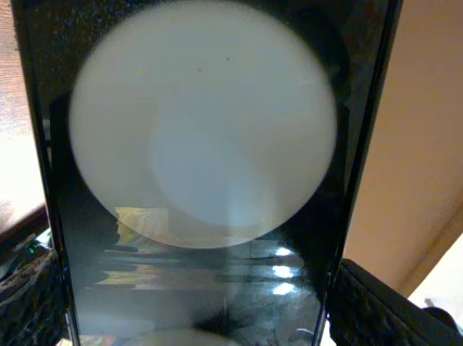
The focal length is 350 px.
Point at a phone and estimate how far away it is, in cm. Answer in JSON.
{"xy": [204, 58], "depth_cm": 7.1}
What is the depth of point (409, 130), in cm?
82.3
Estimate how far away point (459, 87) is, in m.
0.78
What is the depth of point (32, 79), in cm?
7.4
